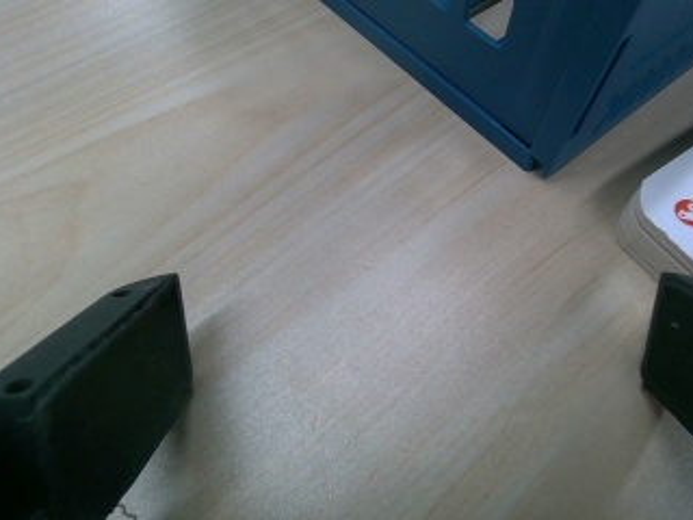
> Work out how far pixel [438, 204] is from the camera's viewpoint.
Approximately 119 mm
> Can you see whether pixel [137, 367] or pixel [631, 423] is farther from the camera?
Pixel [631, 423]
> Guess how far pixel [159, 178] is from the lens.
Approximately 127 mm
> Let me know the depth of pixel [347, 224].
Approximately 118 mm
